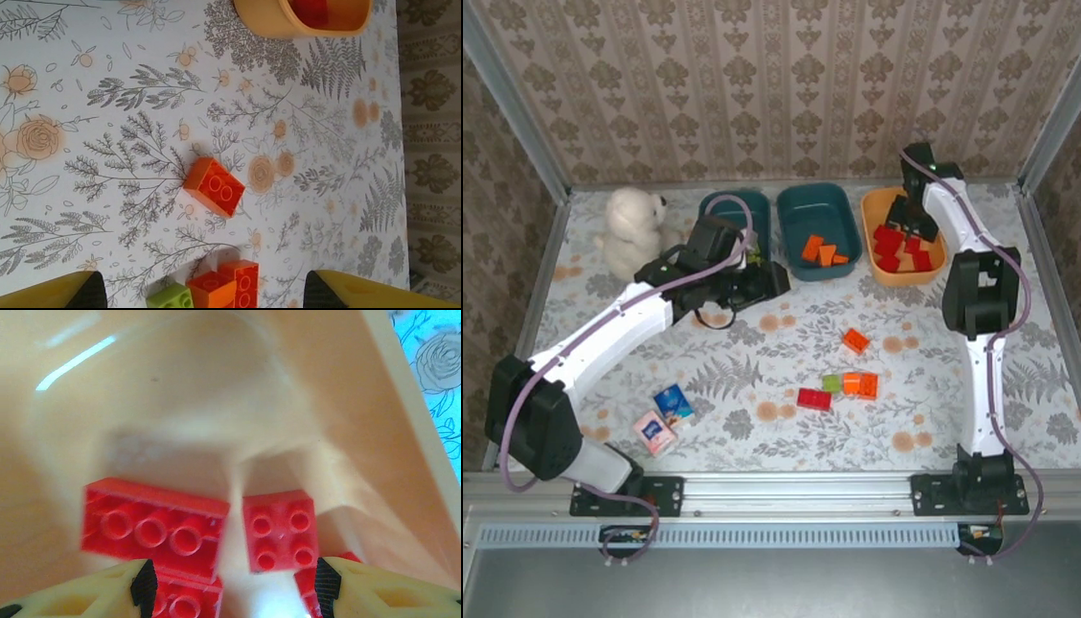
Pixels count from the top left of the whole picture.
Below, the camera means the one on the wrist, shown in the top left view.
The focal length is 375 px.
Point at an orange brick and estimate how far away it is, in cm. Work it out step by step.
Location: (214, 186)
Edges: (190, 167), (238, 204)
Size in pixels = √((238 − 190)² + (204 − 167)²) = 61 px
Real size ≈ 5.4 cm
Depth = focal length × real size / size in pixels = 375 × 5.4 / 61 = 33.2 cm
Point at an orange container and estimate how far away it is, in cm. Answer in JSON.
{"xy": [348, 7], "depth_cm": 40.2}
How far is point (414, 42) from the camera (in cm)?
63.3
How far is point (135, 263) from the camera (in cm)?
29.1
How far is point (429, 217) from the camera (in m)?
0.643
